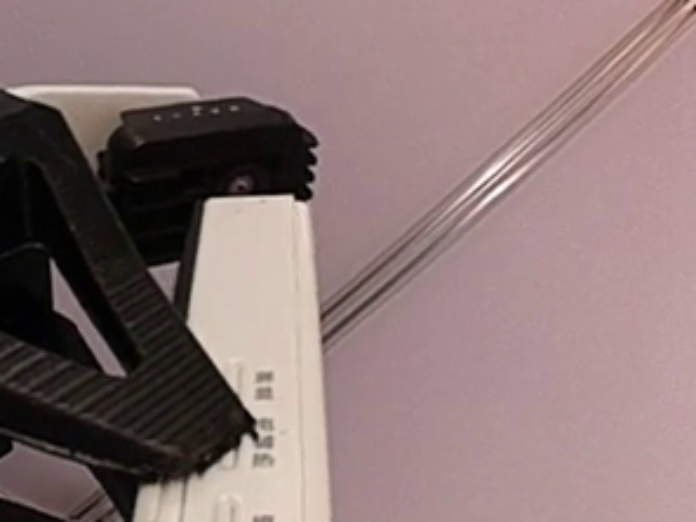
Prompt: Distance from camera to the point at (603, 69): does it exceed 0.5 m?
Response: yes

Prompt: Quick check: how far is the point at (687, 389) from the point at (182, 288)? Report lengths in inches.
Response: 23.8 in

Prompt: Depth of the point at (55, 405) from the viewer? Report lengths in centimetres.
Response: 9.5 cm

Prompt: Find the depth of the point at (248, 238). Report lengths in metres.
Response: 0.142 m

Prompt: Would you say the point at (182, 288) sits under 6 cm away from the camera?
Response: no

